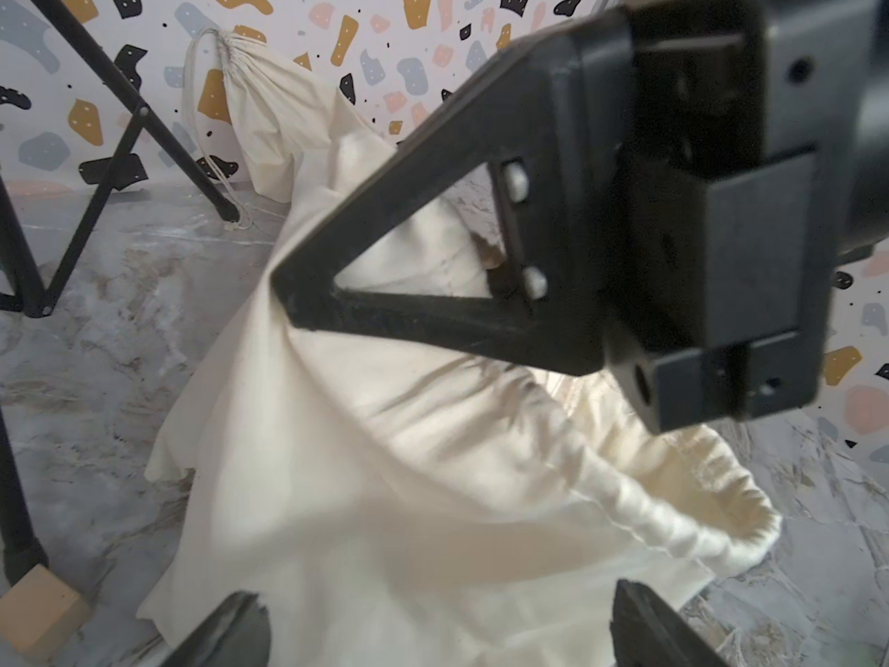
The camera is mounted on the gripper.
Question: Can you see if the bag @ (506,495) is left of the fingertips?
Answer: No.

Question: How far should the end effector advance along its axis to be level with the bag?
Answer: 29 mm.

